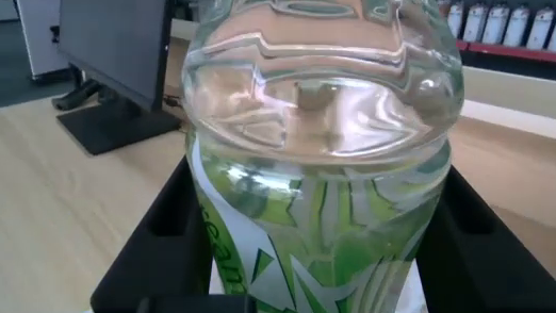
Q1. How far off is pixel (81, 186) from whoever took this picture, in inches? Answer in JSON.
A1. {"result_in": 19.4}

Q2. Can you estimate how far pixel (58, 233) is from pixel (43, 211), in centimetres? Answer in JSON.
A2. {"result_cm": 5.9}

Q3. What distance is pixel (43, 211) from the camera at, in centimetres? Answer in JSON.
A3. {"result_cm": 44.3}

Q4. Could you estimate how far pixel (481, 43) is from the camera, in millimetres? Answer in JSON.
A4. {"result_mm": 1616}

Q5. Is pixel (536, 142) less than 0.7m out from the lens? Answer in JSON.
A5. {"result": true}

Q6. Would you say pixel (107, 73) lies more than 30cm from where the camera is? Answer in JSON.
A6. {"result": true}

